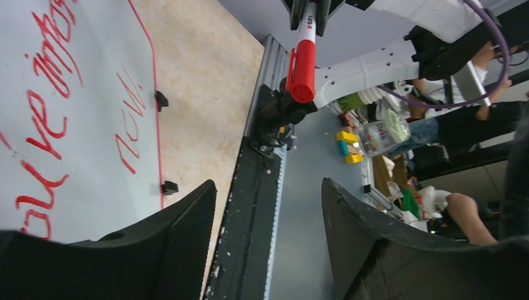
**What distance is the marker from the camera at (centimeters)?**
~14.1 cm.

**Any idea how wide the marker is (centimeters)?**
~1.4 cm.

